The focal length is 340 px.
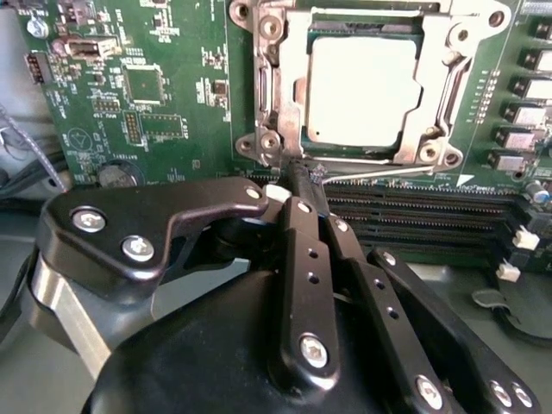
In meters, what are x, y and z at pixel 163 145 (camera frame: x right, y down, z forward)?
(-0.055, -0.029, 0.167)

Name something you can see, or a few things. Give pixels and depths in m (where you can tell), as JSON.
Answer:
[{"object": "cpu cover", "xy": [283, 95], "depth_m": 0.140}, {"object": "green motherboard", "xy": [163, 85], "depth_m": 0.151}, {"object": "thin silvery wire locking lever", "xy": [379, 172]}]

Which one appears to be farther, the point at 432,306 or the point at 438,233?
the point at 438,233

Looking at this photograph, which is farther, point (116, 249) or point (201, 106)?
point (201, 106)

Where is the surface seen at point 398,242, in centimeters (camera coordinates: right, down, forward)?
(6.6, 2.0, 18.1)

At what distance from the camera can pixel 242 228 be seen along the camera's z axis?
108 millimetres

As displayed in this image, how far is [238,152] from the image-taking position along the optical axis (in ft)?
0.532

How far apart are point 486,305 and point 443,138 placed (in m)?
0.087

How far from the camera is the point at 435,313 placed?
0.315ft

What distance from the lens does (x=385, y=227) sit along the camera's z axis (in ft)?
0.578

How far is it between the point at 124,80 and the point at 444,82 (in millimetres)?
135

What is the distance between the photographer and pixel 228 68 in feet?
0.471

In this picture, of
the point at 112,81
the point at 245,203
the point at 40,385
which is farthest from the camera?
the point at 112,81

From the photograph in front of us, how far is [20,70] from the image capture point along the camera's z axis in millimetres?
169

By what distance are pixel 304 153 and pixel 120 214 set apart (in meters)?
0.094

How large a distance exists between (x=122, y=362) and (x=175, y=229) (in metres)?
0.037

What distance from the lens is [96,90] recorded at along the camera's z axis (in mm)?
155

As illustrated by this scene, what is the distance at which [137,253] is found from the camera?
0.232 ft
